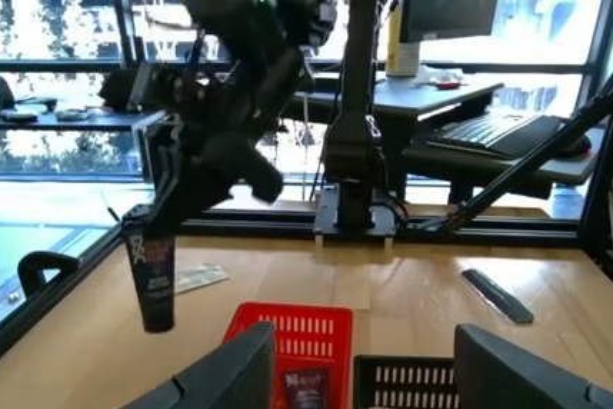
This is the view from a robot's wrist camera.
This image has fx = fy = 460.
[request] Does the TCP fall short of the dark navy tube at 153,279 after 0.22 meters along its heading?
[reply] yes
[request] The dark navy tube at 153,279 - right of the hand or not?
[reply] no
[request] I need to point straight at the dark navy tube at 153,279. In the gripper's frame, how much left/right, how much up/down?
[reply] 0.168 meters to the left, 0.108 meters down
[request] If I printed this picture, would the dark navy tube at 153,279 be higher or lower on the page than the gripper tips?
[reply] higher
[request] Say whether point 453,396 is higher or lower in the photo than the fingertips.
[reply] lower
